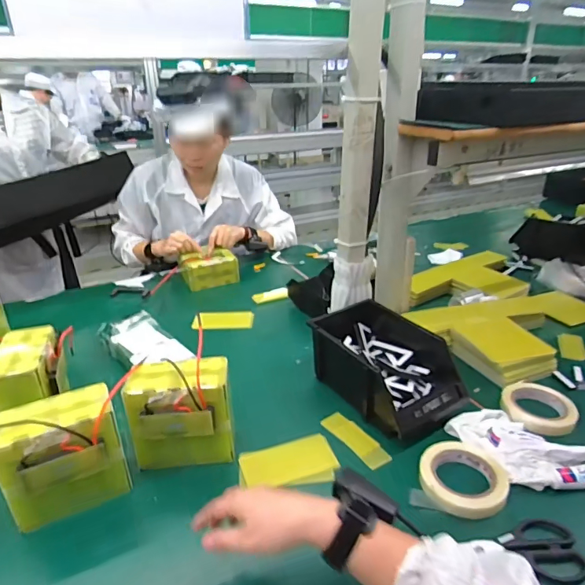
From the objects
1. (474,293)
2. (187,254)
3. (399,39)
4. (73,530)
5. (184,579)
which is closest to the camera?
(184,579)

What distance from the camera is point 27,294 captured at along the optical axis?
1.714 m

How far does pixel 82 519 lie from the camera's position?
1.990 feet

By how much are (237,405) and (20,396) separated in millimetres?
342

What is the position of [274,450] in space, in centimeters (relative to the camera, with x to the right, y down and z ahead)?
(-2.7, 24.4, 68.4)

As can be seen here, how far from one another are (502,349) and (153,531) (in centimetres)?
75.9

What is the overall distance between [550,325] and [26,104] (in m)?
1.764

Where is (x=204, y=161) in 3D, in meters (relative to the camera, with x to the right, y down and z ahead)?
(-0.261, -0.387, 1.306)

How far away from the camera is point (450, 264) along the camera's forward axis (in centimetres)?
130.1

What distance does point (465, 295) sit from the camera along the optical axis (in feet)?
3.469

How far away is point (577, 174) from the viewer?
1.749 m

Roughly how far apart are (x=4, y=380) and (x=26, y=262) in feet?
3.916

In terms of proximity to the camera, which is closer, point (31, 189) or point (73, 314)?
point (73, 314)

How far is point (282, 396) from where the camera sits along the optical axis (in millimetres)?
792

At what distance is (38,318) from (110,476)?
26.08 inches

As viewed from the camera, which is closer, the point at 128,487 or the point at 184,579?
the point at 184,579

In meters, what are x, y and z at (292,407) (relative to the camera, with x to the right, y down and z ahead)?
(0.001, 0.200, 0.768)

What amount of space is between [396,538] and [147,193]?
1217mm

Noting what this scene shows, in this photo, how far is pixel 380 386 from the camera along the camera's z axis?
68.8cm

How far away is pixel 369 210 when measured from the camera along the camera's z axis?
0.820 meters

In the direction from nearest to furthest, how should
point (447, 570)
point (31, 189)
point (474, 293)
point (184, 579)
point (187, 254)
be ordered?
point (447, 570) → point (184, 579) → point (474, 293) → point (187, 254) → point (31, 189)

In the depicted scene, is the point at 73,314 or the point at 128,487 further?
the point at 73,314

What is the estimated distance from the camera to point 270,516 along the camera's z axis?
42.9 cm
